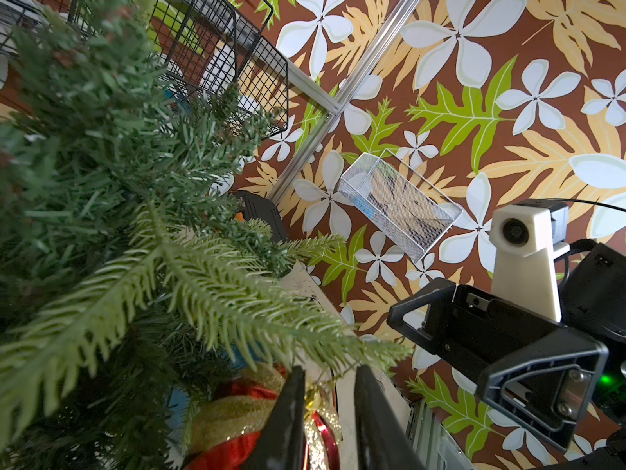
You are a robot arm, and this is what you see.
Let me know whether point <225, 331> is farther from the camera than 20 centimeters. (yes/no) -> No.
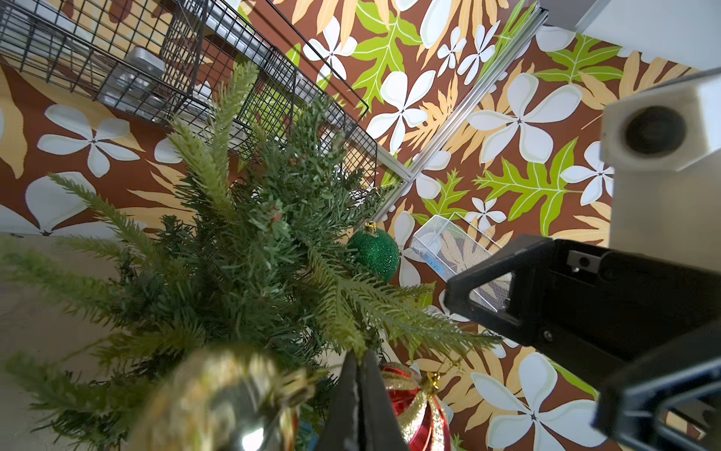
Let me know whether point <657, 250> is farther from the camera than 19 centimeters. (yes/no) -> No.
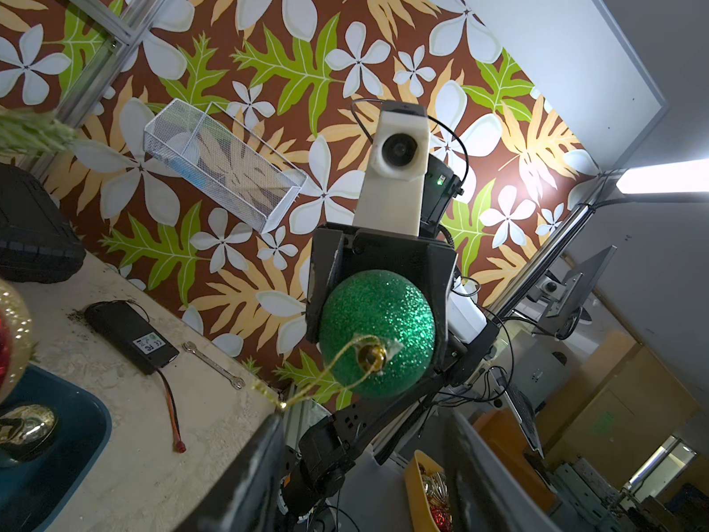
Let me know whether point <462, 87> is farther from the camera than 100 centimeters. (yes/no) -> No.
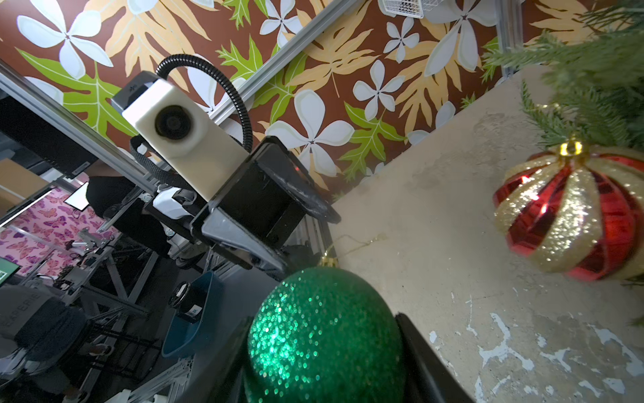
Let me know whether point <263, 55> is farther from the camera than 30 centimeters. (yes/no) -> Yes.
